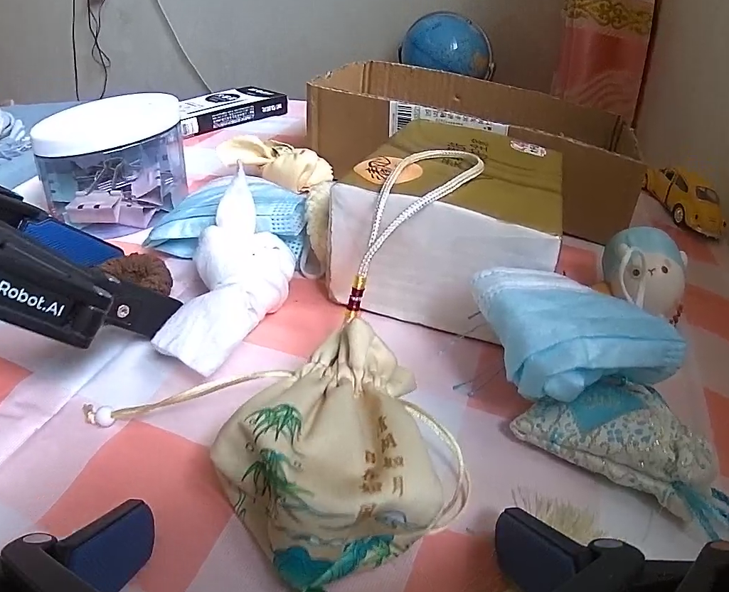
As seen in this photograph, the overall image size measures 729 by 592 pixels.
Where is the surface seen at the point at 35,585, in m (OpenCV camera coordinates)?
(-0.050, 0.042, 0.060)

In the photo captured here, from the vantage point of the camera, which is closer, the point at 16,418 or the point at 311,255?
the point at 16,418

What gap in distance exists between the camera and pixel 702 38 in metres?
0.505

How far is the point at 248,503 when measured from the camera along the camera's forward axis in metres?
0.138

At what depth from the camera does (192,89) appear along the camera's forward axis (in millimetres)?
1472

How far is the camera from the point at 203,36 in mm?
1372

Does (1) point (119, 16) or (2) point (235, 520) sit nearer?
(2) point (235, 520)

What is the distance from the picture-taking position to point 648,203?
422mm

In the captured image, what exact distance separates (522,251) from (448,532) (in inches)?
4.31

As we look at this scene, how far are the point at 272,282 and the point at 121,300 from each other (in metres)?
0.070

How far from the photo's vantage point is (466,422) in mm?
188

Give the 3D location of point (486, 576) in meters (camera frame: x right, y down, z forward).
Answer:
(0.036, 0.079, 0.134)

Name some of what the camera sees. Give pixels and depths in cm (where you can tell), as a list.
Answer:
- cream drawstring pouch (331, 454): 12.2 cm
- toy car (690, 198): 38.2 cm
- scrunchie (143, 274)
- plush ball (648, 269): 23.6 cm
- blue sachet (623, 440): 15.8 cm

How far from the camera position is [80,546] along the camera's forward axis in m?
0.085

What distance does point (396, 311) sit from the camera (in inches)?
9.22

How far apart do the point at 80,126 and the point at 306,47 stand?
1.194 m

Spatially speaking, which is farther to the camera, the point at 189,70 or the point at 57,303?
the point at 189,70

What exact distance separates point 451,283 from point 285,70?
133.5 cm
